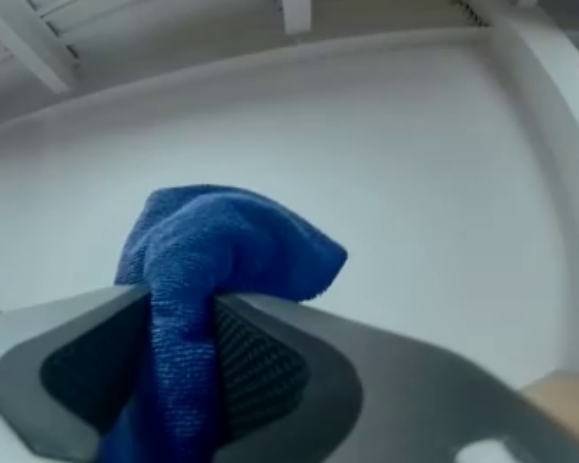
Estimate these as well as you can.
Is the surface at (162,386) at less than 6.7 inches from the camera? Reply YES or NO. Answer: YES
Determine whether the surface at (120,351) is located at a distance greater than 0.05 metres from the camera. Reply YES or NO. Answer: YES
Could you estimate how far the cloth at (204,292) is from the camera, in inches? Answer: Estimated at 4.1 inches.
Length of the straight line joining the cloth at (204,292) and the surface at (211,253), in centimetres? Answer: My estimate is 1.6 centimetres.
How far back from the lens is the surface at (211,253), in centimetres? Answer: 10.7 centimetres.
